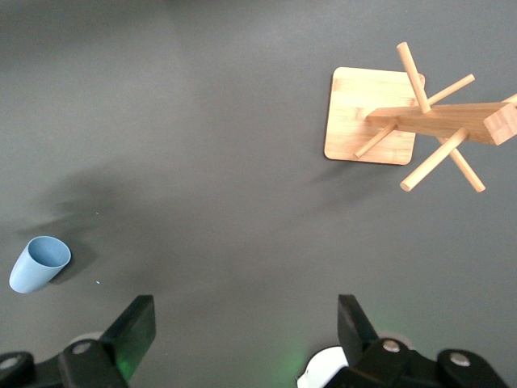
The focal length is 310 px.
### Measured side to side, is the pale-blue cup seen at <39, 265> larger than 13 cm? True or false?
false

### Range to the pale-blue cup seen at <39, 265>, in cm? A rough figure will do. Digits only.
58

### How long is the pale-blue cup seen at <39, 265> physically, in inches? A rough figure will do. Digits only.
5

